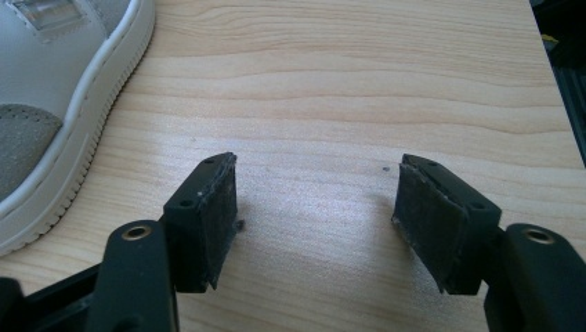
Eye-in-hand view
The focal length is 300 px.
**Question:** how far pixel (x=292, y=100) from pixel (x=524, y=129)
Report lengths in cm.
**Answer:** 10.0 cm.

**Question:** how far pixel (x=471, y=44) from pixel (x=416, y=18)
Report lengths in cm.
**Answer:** 3.2 cm.

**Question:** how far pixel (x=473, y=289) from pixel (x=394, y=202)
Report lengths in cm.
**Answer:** 4.4 cm.

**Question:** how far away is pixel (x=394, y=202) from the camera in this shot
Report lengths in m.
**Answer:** 0.109 m.

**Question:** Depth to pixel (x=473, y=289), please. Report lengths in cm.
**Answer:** 6.8 cm.

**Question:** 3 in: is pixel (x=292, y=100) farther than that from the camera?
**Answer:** Yes.

